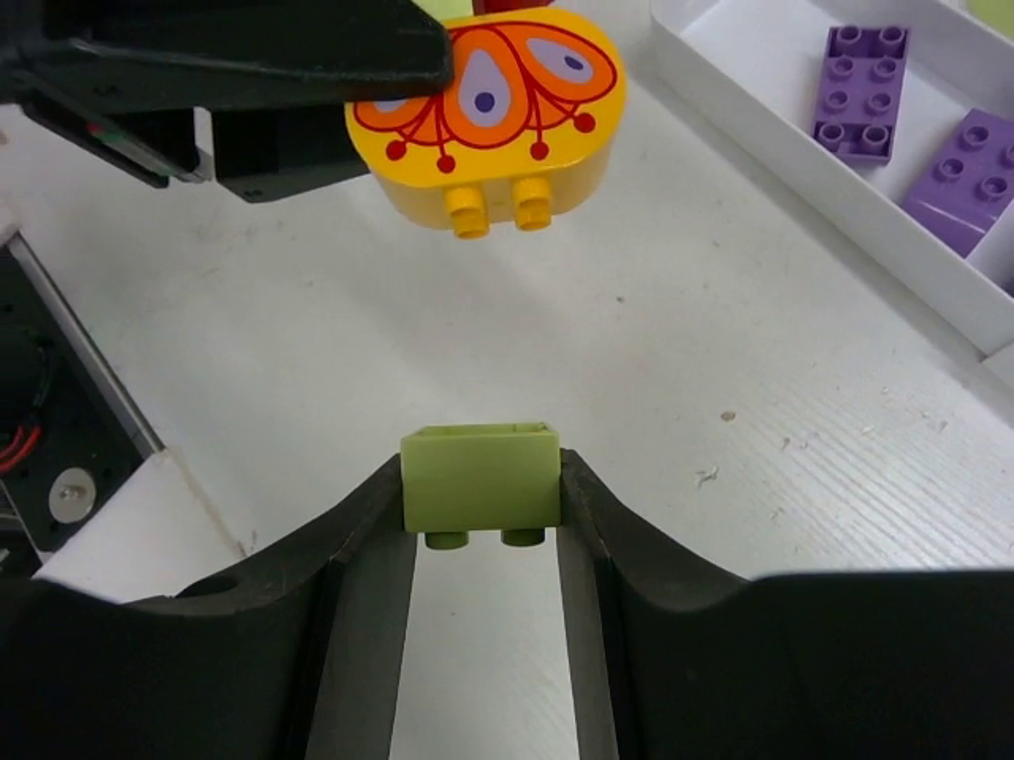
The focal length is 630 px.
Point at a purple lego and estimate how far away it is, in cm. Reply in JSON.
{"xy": [864, 59], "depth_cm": 25.9}
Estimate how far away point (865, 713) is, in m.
0.030
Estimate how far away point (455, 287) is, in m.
0.308
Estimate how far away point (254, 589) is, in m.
0.073
